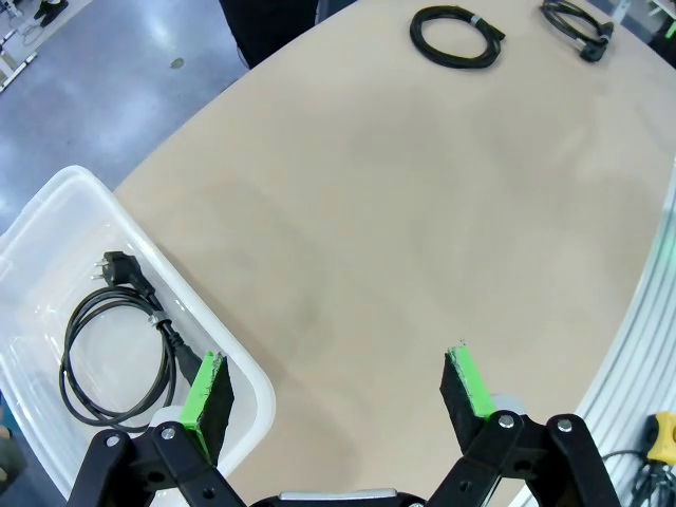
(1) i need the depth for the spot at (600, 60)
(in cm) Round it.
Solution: Somewhere near 52 cm.
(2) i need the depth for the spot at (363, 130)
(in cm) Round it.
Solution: Somewhere near 46 cm.
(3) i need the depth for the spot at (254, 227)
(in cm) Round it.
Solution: Somewhere near 42 cm.
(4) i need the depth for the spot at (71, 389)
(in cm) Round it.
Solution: Somewhere near 34 cm.
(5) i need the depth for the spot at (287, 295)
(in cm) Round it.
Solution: Somewhere near 39 cm.
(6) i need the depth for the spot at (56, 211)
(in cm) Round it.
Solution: Somewhere near 34 cm.
